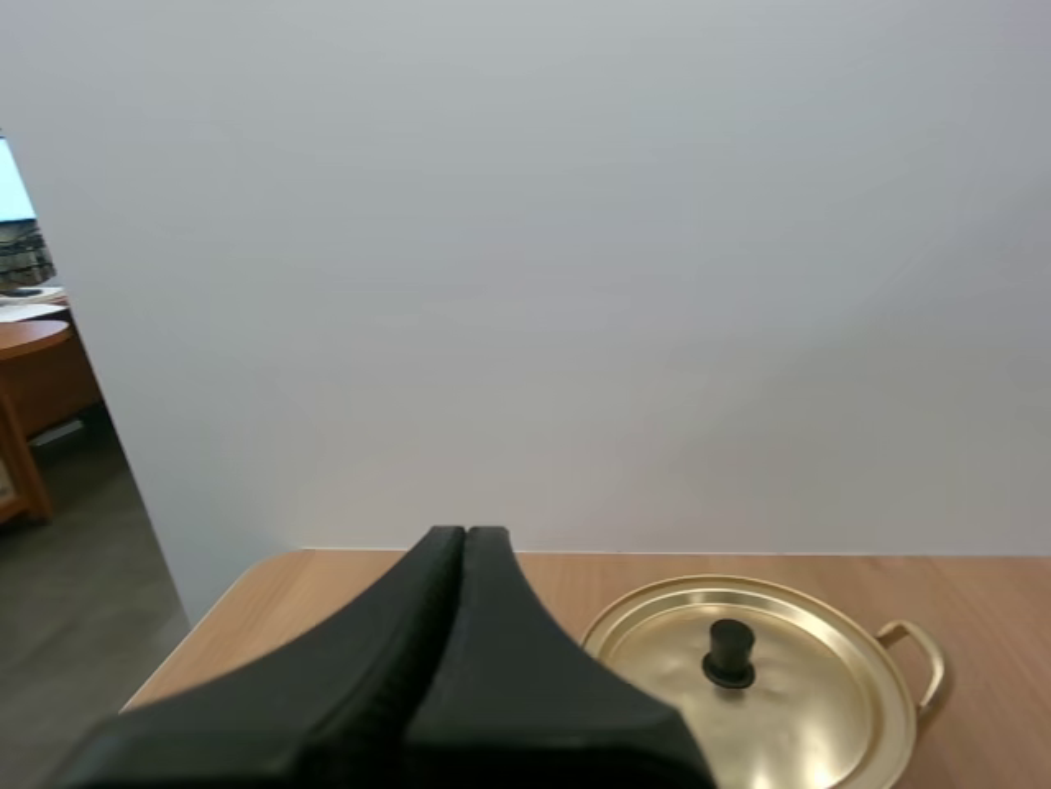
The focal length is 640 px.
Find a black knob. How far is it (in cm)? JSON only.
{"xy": [731, 653], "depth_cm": 31.6}
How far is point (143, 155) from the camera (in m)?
0.48
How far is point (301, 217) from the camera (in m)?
0.49
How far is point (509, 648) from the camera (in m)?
0.07
